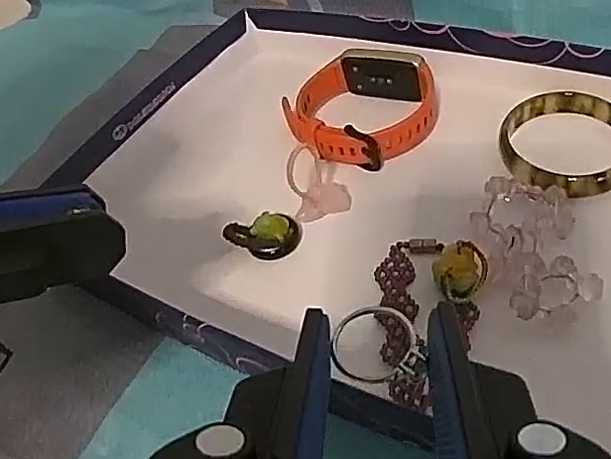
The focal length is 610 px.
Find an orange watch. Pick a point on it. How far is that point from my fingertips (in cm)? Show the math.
Where the fingertips would meet: at (380, 343), depth ≈ 12.9 cm
Orange watch: at (379, 75), depth ≈ 29.3 cm
Forward = object depth − fingertip depth = 29.3 − 12.9 = 16.4 cm
Right of the fingertips ≈ 0.1 cm
Down from the fingertips ≈ -8.6 cm
Straight-line distance = √(forward² + right² + down²) = √(16.4² + 0.1² + (-8.6)²) = 18.5 cm
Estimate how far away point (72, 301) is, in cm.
23.6
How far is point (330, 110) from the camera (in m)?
0.30
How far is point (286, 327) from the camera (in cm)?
21.2
